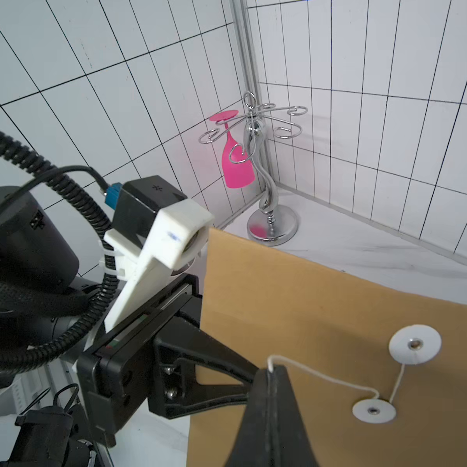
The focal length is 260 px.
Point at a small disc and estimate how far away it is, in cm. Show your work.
Pixel: (372, 411)
Endpoints: (352, 411), (396, 411)
Apparent size = 396 - 352 = 44 px
Actual size ≈ 2.5 cm
Distance = focal length * actual size / apparent size = 260 * 2.5 / 44 = 14.8 cm
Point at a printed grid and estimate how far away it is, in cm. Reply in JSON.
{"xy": [357, 169], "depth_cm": 67.2}
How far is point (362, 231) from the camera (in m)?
0.720
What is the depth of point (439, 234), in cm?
59.9
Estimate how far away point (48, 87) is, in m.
0.477
